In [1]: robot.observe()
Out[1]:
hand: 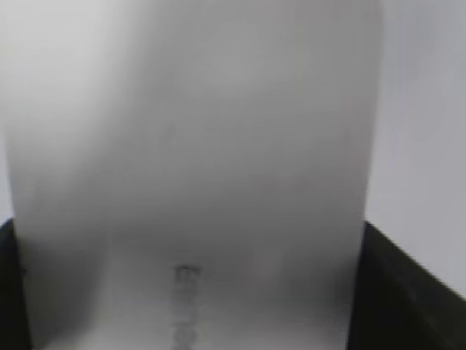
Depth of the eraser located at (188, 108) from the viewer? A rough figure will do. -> 4 inches
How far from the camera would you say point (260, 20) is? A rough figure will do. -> 4 inches
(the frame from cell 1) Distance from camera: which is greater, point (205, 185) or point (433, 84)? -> Point (433, 84)
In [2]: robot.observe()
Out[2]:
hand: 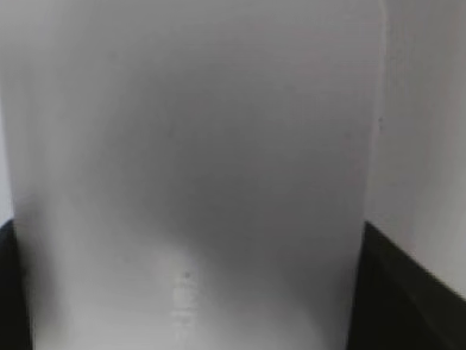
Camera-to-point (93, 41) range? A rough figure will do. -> 4 inches
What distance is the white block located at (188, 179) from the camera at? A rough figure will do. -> 4 inches
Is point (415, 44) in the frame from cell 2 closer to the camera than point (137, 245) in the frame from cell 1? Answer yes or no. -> No
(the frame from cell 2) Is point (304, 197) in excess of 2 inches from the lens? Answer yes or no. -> Yes
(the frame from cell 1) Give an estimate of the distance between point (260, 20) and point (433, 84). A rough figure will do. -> 8 inches
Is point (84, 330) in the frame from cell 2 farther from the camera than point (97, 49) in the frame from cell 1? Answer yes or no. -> Yes
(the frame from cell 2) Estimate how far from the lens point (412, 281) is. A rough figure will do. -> 4 inches
